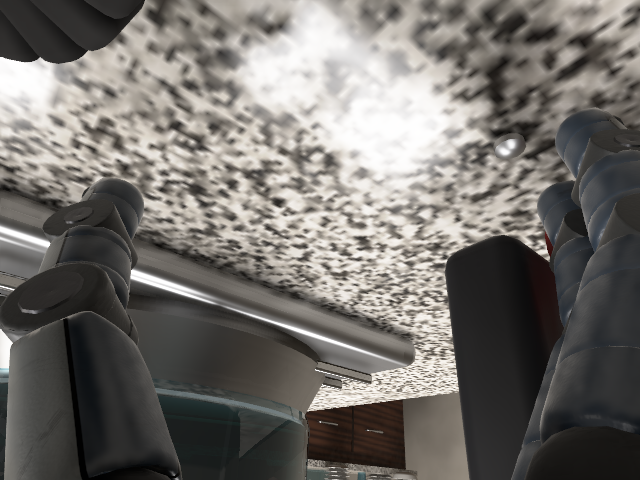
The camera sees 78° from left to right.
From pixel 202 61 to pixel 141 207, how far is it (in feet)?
0.194

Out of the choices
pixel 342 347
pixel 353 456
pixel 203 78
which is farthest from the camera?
pixel 353 456

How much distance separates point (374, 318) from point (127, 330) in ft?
0.941

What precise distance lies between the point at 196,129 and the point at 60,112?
58 millimetres

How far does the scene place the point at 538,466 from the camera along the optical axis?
0.042 metres

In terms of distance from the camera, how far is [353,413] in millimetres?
3056

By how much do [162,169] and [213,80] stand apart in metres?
0.065

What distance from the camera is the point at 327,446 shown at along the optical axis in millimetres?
2805

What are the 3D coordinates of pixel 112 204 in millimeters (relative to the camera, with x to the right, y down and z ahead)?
(-59, -10, 111)

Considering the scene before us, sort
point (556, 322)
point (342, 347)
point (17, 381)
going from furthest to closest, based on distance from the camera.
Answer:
point (342, 347) > point (556, 322) > point (17, 381)

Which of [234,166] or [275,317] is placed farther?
[275,317]

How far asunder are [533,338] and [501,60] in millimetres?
94

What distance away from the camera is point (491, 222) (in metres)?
0.220

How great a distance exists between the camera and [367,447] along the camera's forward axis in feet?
9.935

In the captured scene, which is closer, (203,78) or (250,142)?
(203,78)

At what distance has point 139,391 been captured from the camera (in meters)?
0.065

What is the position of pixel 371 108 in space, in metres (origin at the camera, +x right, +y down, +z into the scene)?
(0.021, -0.053, 0.158)

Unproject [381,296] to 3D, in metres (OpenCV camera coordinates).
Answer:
(0.049, 0.045, 0.314)

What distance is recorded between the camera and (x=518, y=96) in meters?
0.150

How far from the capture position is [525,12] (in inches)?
4.86

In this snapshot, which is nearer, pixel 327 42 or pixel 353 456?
pixel 327 42

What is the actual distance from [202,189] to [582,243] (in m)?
0.172

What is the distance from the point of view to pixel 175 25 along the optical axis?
5.27 inches
